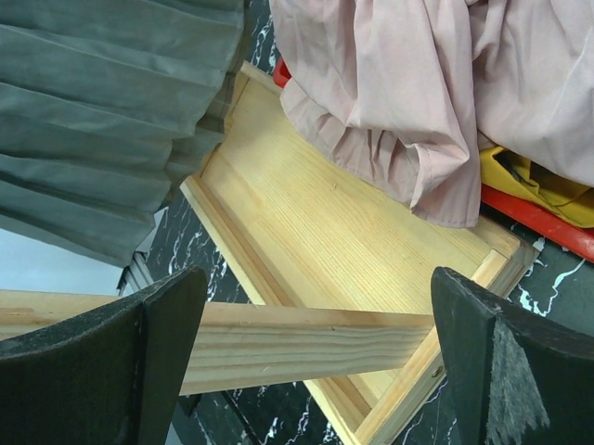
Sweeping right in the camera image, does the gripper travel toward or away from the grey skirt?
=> Away from.
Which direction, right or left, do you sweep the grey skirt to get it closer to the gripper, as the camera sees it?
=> Right.
